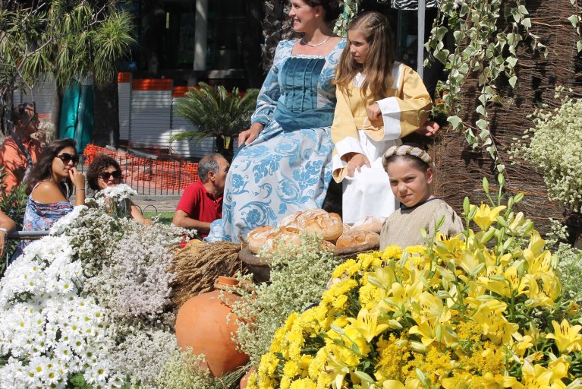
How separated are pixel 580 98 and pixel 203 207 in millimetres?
3477

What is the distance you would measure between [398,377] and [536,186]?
70.7 inches

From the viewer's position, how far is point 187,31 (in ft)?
82.7

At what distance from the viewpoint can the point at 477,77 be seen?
4338 mm

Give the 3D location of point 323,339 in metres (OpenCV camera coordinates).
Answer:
(0.12, 0.52, 3.13)

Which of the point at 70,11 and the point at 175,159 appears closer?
the point at 70,11

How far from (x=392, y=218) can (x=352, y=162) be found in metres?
0.91

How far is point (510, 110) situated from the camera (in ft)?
13.9

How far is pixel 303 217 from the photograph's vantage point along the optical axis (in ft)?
14.8

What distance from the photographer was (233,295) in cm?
429

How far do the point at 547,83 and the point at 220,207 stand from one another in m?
3.35

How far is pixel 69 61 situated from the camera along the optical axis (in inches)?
497

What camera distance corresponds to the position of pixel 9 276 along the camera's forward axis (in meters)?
4.27

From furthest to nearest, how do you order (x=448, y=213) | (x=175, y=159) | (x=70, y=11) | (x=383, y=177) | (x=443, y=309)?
(x=175, y=159) > (x=70, y=11) > (x=383, y=177) > (x=448, y=213) > (x=443, y=309)

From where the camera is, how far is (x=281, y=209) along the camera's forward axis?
5153 mm

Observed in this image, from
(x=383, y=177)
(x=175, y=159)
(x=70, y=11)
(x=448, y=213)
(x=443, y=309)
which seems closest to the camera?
(x=443, y=309)

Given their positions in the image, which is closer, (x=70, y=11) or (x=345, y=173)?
(x=345, y=173)

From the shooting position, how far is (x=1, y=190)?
324 inches

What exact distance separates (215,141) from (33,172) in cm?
1117

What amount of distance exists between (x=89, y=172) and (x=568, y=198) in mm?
3751

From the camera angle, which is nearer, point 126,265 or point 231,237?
point 126,265

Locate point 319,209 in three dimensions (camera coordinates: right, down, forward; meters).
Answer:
(0.16, 0.08, 4.73)

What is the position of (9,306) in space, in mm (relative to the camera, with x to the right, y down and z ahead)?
(-1368, 544, 4313)
